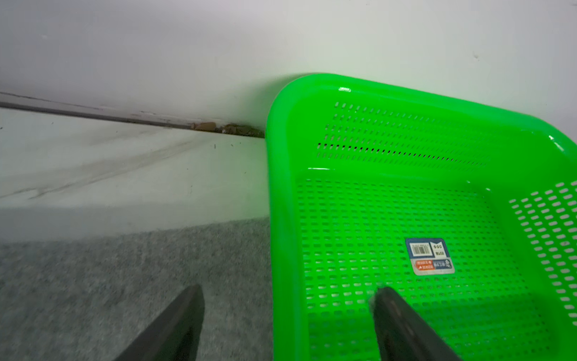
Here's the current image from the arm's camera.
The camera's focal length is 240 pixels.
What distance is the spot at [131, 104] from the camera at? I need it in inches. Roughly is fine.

Somewhere near 9 in.

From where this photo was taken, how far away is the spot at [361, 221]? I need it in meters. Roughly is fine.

Depth: 0.26 m.

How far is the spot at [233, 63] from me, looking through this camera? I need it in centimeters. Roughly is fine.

The camera is 20 cm from the spot at [233, 63].

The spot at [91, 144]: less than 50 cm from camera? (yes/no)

yes

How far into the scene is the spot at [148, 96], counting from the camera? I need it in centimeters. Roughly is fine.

Approximately 23 cm.

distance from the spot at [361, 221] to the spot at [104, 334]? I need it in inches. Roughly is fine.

Roughly 9 in in a straight line.

